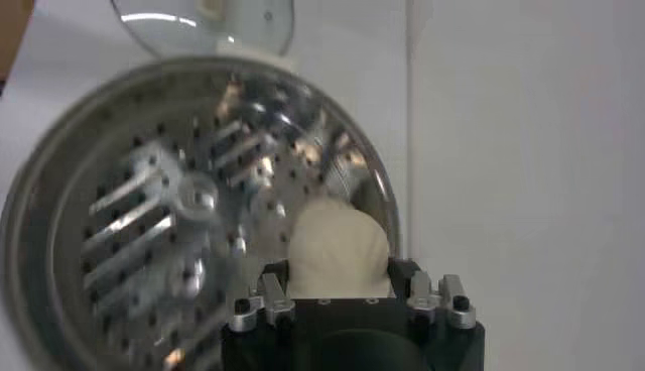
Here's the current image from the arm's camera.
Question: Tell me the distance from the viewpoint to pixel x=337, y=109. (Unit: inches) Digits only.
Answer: 12.8

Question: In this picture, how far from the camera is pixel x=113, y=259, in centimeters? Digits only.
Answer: 28.1

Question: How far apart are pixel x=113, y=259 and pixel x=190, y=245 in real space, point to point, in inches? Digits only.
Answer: 2.5

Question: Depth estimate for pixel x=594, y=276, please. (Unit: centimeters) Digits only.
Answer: 34.8

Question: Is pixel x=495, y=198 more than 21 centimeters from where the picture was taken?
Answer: yes

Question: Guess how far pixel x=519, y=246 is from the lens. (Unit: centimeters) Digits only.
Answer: 42.6

